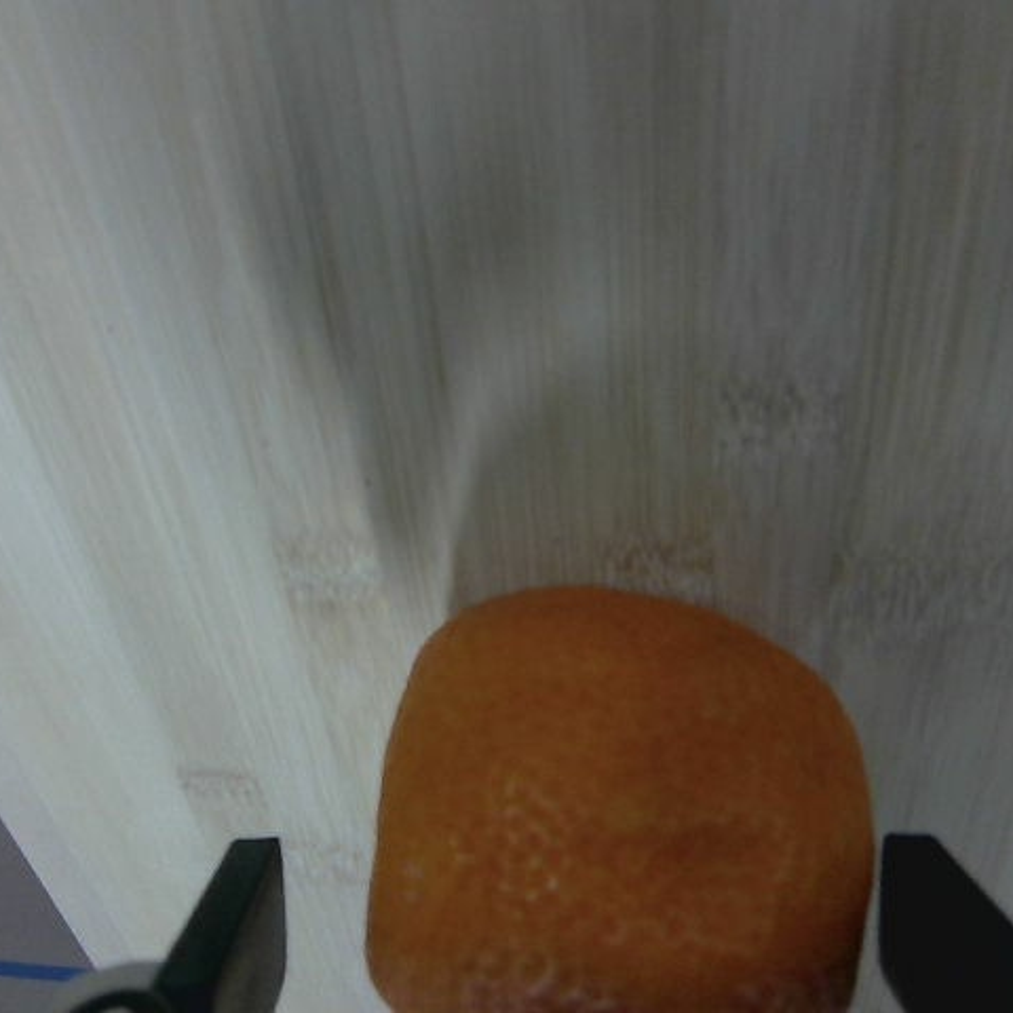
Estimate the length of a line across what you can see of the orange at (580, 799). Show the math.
Actual span ≈ 6.7 cm
Edges: (380, 799), (868, 799)
Span in the image = 868 - 380 = 488 px
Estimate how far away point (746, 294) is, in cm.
13.4
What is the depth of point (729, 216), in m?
0.13
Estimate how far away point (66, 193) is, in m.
0.14
